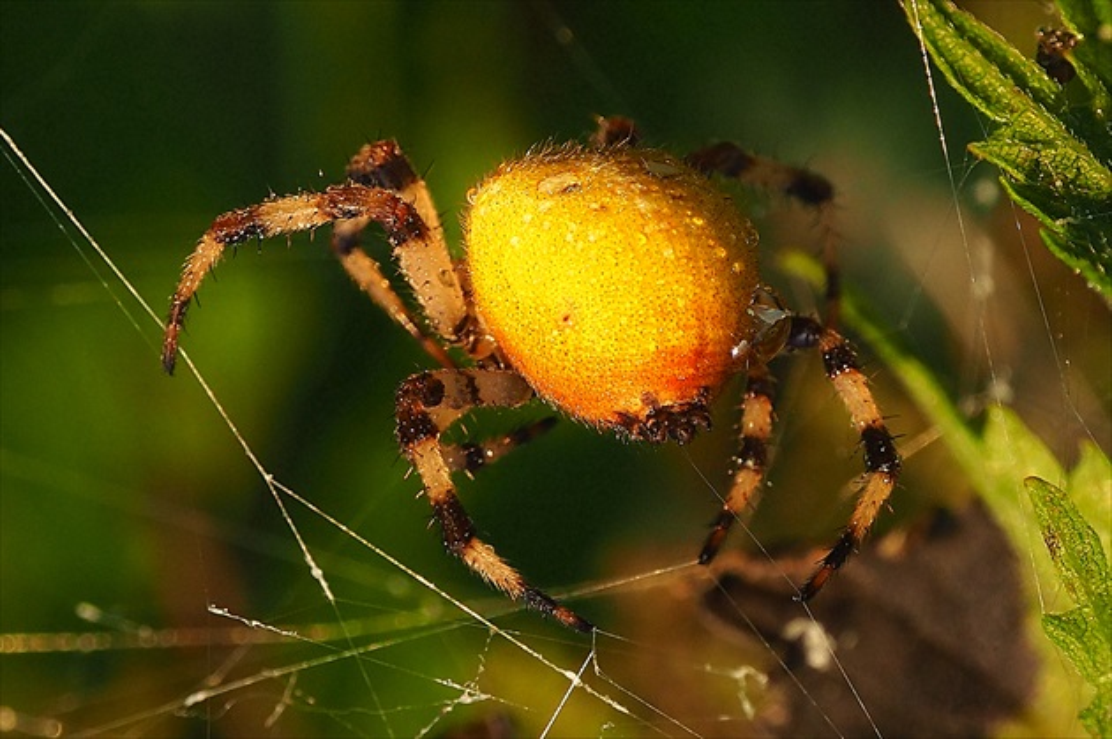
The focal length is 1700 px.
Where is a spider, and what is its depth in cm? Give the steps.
Pixel: (581, 314)
Endpoints: (216, 224), (867, 388)
Span in pixels = √((867 − 216)² + (388 − 224)²) = 671 px
Real span ≈ 2.9 cm
Depth = focal length × real span ÷ span in pixels = 1700 × 2.9 ÷ 671 = 7.3 cm
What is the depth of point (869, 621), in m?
0.082
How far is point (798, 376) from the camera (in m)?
0.089
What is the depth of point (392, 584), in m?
0.090
